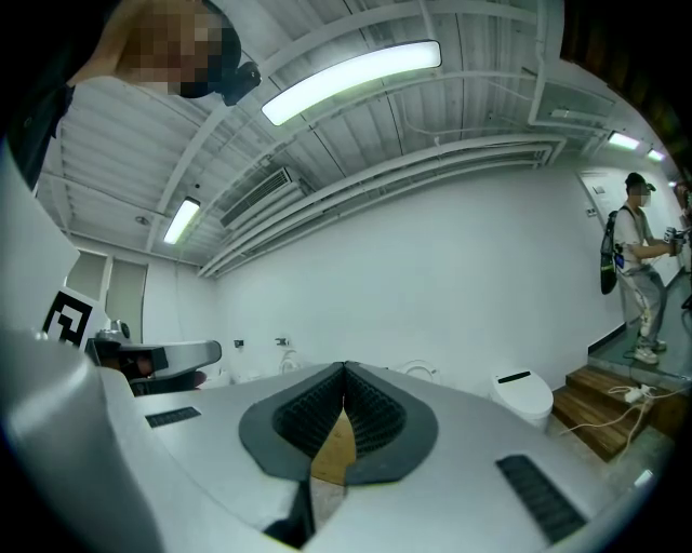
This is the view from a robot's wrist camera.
Measure the straight-line distance from the surface at (267, 320) to the surface at (481, 247).

The surface at (267, 320) and the surface at (481, 247) are 9.5 ft apart.

how far is it the surface at (483, 372) to the surface at (330, 165)

Between the surface at (483, 372) and the surface at (330, 165), the distance is 8.8 ft.

The surface at (481, 247) is how far from the camera?

Looking through the camera, the surface at (481, 247) is about 4.4 ft away.

Is it the case that the surface at (283, 251) is closer to the camera than the surface at (483, 372)? (yes/no)

No.

Measure the surface at (363, 323) to the surface at (283, 251), straight line.

A straight line from the surface at (363, 323) to the surface at (283, 251) would be 5.5 ft long.

Is the surface at (267, 320) more remote from the camera than the surface at (330, 165)? (yes/no)

Yes.

Depth estimate for the surface at (319, 244), please.

From the viewpoint of this photo, the surface at (319, 244) is 7.2 ft away.

What depth would a depth sensor at the camera report for the surface at (363, 323)?

The depth of the surface at (363, 323) is 5.6 ft.

